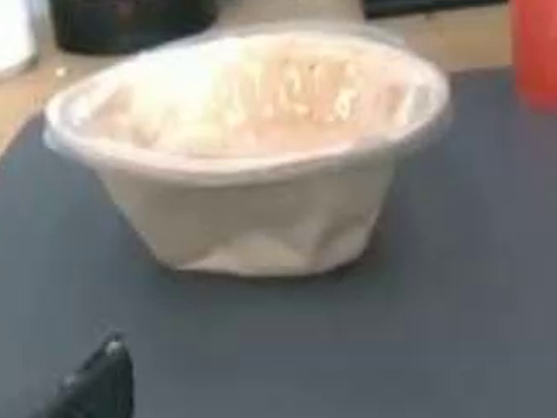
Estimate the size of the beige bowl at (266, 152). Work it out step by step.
Physical span: about 15.5 cm
Endpoints: (93, 169), (431, 136)
Span in the image = sqrt((431 - 93)^2 + (169 - 136)^2) = 340 px
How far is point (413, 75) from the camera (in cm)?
44.8
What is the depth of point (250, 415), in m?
0.358
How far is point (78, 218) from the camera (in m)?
0.508
